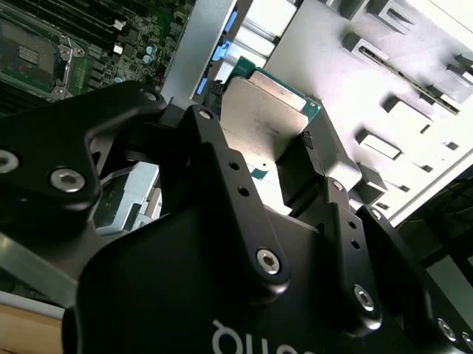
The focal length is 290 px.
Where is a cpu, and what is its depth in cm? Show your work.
Position in the image: (267, 118)
Edge pixels: (223, 92), (287, 144)
Span in the image = √((287 - 223)² + (144 - 92)²) = 82 px
Actual span ≈ 4.3 cm
Distance = focal length × actual span / span in the image = 290 × 4.3 / 82 = 15.2 cm
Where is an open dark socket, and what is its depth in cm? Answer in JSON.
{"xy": [29, 54], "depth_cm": 29.8}
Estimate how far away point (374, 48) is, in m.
0.281
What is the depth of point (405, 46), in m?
0.295
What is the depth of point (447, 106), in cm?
31.1
